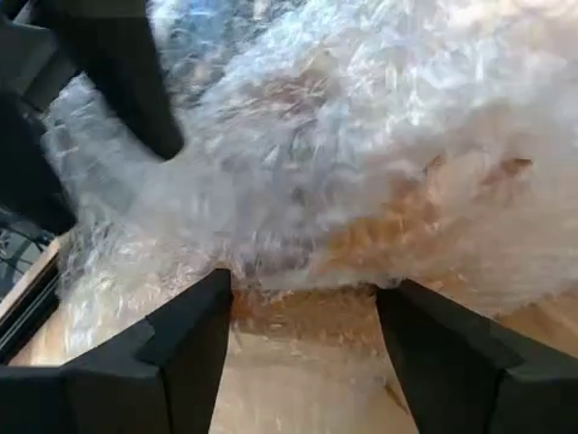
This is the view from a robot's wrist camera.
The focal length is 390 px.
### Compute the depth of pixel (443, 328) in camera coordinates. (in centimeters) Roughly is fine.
roughly 7 centimeters

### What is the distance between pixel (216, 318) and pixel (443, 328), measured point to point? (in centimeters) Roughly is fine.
roughly 5 centimeters

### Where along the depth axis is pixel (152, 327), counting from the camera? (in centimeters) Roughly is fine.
roughly 7 centimeters

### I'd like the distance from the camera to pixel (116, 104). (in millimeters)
roughly 103 millimeters

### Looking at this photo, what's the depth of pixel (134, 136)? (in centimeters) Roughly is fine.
roughly 11 centimeters

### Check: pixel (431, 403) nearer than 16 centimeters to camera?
yes

